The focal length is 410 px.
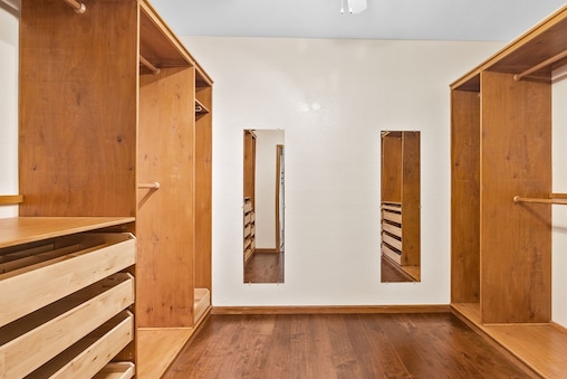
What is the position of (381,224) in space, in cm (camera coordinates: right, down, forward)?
(88, 31, 360)

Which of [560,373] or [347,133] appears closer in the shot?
[560,373]

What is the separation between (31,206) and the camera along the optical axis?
188 cm

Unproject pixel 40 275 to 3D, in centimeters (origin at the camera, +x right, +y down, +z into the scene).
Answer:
(-74, 26, 127)

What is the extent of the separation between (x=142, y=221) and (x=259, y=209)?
1018 mm

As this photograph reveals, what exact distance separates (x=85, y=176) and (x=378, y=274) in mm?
2583

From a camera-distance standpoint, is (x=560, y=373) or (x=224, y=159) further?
(x=224, y=159)

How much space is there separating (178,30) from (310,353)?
281 centimetres

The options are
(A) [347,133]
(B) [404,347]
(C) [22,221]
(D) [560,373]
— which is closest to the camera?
(C) [22,221]

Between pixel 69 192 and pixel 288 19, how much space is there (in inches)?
83.4

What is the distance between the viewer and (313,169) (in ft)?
11.9

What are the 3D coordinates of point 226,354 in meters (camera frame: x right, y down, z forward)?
(-0.38, 1.09, 2.72)

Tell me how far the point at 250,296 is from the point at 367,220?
1242mm

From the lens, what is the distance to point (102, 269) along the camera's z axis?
1621mm

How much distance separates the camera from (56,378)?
4.51 ft

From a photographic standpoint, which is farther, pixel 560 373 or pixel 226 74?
pixel 226 74

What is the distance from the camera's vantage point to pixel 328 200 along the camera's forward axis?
363 centimetres

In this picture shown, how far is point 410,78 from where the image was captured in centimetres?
360

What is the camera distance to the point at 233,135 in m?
3.63

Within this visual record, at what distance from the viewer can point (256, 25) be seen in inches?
130

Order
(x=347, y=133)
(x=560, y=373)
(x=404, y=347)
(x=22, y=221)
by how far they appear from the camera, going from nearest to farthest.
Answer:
(x=22, y=221)
(x=560, y=373)
(x=404, y=347)
(x=347, y=133)

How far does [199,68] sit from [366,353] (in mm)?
2394

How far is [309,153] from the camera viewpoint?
362 centimetres
